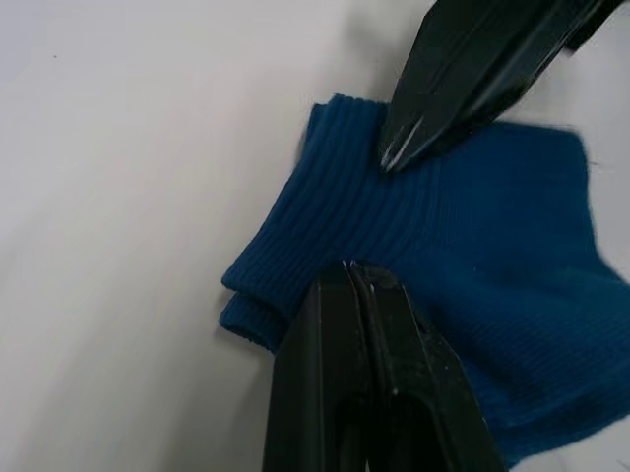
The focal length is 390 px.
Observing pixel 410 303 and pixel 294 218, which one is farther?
pixel 294 218

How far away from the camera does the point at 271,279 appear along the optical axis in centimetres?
9.3

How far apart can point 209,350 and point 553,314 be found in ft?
0.268

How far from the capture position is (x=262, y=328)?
0.091m

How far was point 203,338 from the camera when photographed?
0.342 feet

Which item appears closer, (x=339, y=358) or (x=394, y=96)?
(x=339, y=358)

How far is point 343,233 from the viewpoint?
0.323 feet

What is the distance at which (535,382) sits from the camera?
74 millimetres

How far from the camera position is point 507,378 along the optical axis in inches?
3.03

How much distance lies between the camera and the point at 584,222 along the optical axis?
0.111 metres

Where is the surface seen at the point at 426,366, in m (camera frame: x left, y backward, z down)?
(-0.017, -0.060, 0.020)

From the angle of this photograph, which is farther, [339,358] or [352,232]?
[352,232]

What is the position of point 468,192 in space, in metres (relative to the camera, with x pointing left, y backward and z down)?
(-0.044, -0.111, -0.012)

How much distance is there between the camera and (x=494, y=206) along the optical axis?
110 millimetres

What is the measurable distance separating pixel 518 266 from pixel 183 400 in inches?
3.63

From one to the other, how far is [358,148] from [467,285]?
47mm

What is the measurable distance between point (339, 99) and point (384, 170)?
3.2 cm

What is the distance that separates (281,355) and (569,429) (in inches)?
2.36

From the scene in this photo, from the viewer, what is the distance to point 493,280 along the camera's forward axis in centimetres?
9.7

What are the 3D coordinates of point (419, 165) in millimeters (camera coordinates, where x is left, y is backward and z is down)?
(-29, -108, -20)
